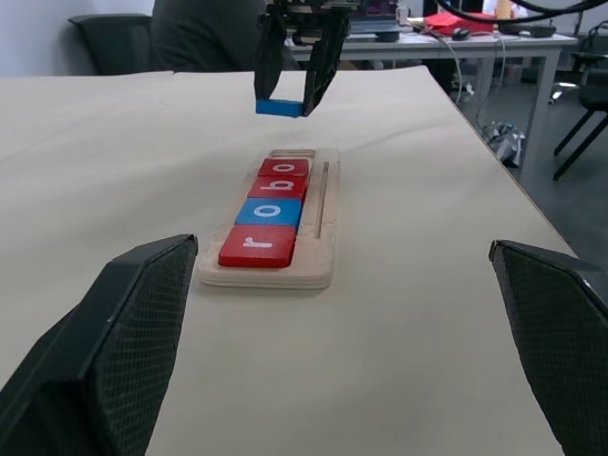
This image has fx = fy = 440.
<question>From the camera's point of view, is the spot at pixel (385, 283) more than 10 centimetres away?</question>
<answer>yes</answer>
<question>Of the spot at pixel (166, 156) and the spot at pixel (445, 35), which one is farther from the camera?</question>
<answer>the spot at pixel (445, 35)</answer>
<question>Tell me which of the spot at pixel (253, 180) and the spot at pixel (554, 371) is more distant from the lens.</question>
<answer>the spot at pixel (253, 180)</answer>
